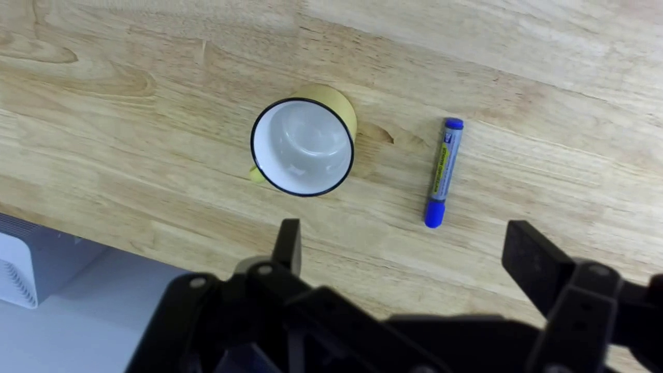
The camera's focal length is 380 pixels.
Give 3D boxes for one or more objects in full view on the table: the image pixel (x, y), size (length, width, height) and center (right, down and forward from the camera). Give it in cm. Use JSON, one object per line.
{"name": "yellow enamel mug", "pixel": [302, 143], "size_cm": [14.6, 9.7, 8.7], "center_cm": [-3.1, -3.3, 39.7]}

